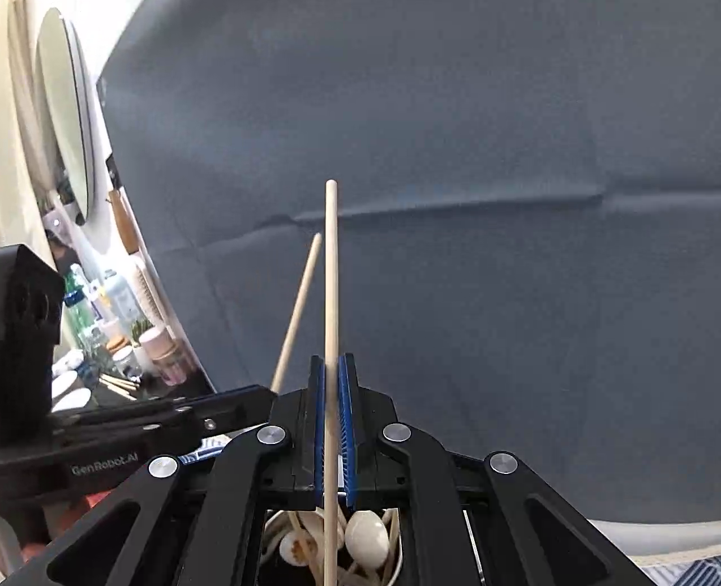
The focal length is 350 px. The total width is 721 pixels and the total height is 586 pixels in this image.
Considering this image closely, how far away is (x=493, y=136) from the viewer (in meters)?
0.151

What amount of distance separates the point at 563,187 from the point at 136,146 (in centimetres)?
46.8

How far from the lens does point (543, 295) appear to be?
0.175m

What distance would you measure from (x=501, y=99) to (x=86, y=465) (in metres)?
0.225

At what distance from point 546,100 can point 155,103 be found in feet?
1.223

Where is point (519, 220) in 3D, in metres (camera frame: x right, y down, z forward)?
(0.083, -0.036, 0.165)

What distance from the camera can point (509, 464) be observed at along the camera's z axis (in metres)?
0.070

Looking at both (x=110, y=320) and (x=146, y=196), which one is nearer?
(x=146, y=196)

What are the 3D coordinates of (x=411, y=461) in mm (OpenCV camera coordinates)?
(12, 38, 73)

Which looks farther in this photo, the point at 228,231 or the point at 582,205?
the point at 228,231

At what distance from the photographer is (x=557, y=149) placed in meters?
0.136

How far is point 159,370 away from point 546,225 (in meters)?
0.623

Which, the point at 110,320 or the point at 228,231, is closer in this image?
the point at 228,231

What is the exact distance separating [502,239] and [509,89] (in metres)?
0.078

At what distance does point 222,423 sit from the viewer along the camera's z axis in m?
0.141

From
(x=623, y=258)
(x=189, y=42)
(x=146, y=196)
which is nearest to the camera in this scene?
(x=623, y=258)

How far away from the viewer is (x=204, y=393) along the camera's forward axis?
58.1cm

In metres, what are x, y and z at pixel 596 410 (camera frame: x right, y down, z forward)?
(0.157, 0.078, 0.182)

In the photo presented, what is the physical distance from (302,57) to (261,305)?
0.235 metres

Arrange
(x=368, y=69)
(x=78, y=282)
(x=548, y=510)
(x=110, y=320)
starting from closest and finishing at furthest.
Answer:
(x=548, y=510) < (x=368, y=69) < (x=110, y=320) < (x=78, y=282)

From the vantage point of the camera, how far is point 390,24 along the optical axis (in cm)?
14.7

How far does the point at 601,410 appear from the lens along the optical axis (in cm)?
18.0

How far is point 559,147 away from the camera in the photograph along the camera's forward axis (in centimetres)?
13.5
